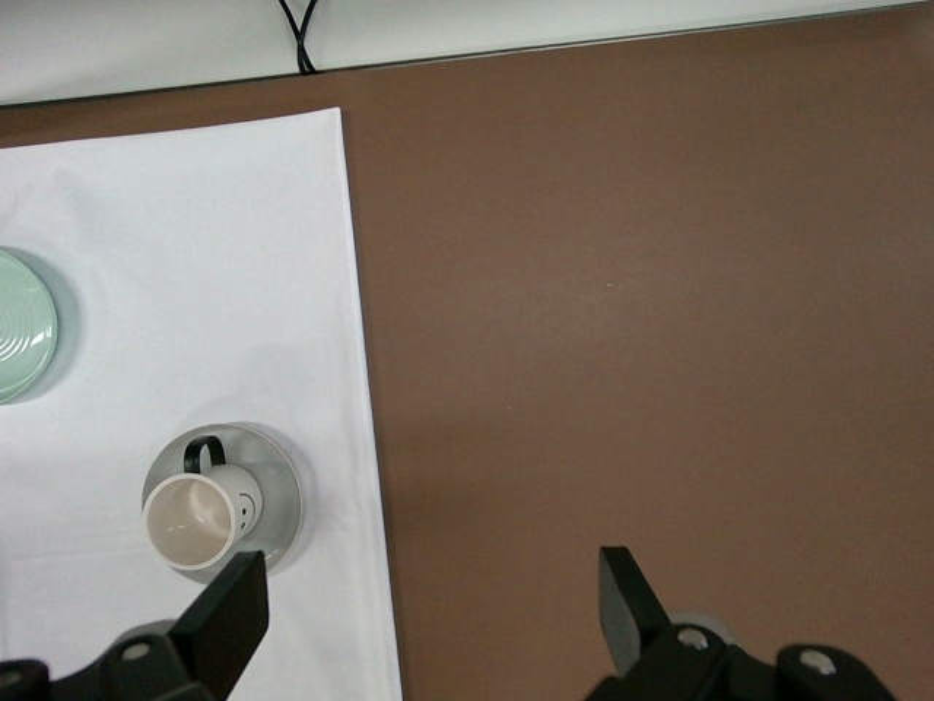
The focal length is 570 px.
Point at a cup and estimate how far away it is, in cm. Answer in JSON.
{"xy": [199, 511], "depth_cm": 61.5}
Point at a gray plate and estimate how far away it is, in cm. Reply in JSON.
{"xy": [248, 449], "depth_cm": 64.3}
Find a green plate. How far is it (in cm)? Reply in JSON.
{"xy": [26, 310], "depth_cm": 65.1}
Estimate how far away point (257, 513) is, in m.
0.626
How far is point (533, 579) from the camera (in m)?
0.641
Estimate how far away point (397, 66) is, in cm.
64.8
